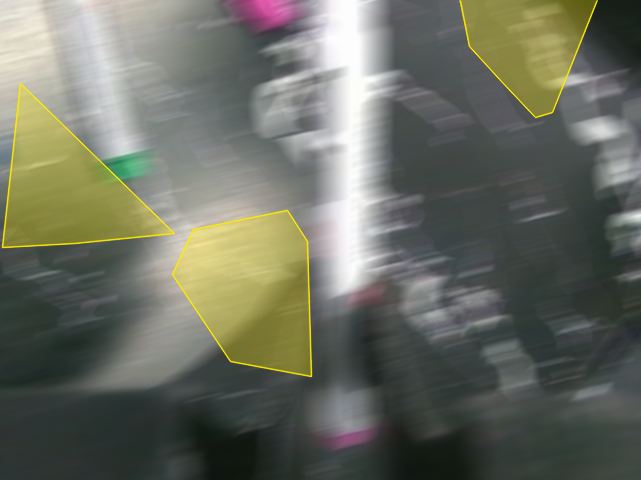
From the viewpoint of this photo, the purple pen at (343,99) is 92 mm away.
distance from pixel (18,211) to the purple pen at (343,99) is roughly 137 mm
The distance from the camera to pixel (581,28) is 145 mm.
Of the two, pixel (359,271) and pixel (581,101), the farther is pixel (581,101).
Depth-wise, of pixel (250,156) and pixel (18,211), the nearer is pixel (18,211).
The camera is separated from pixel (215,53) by 216 mm.
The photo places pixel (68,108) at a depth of 196 mm.
